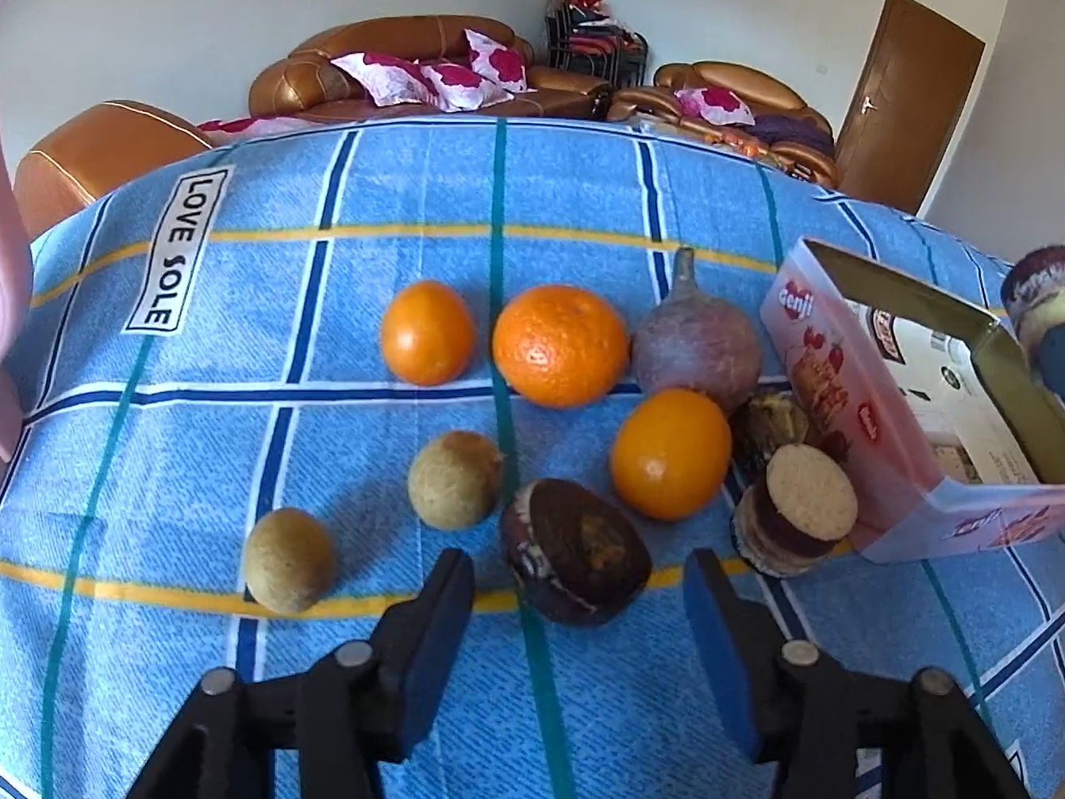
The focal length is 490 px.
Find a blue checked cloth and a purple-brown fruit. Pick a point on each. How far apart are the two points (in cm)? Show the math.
Blue checked cloth: pixel (274, 401), depth ≈ 14.8 cm
Purple-brown fruit: pixel (693, 339), depth ≈ 14.8 cm
Offset across the image ≈ 14.4 cm
Depth offset = 14.8 - 14.8 = 0.0 cm
Total distance = sqrt(offset across the image^2 + depth offset^2) = sqrt(14.4^2 + 0.0^2) = 14.4 cm
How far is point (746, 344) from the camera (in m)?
0.151
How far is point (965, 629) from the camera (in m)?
0.133
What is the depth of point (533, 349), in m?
0.149
